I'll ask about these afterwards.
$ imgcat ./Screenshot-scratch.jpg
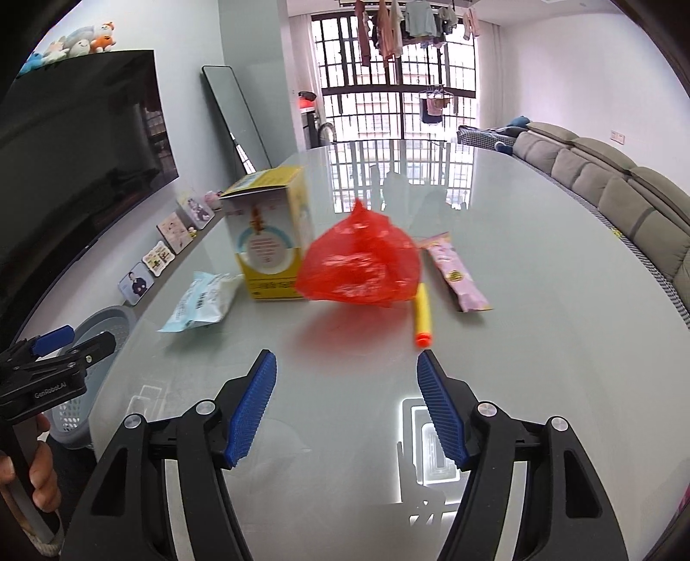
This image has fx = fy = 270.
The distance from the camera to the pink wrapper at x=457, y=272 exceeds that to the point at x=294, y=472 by 10.5 centimetres.
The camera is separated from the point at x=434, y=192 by 46.6 centimetres.
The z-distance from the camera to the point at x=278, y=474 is 14.2 centimetres.
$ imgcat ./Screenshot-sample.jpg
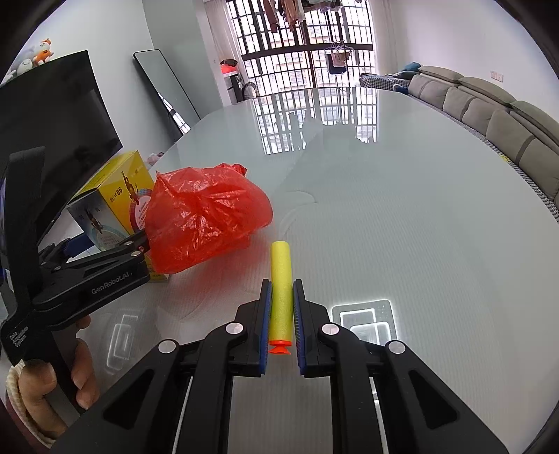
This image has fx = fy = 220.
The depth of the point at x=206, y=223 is 14.7 centimetres.
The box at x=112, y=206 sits 12.8 centimetres from the camera.
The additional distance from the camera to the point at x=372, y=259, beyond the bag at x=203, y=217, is 2.7 centimetres.
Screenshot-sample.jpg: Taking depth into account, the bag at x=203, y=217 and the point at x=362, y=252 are 13.5 centimetres apart.
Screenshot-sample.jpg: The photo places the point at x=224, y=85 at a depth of 188.5 centimetres.
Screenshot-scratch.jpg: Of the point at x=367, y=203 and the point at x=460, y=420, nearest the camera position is the point at x=460, y=420.
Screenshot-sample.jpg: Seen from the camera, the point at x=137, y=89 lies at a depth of 116.5 centimetres.
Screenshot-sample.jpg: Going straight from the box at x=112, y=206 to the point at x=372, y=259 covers 21.9 centimetres.
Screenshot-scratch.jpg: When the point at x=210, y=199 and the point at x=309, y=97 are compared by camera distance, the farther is the point at x=309, y=97.
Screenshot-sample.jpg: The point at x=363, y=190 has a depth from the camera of 23.8 centimetres.
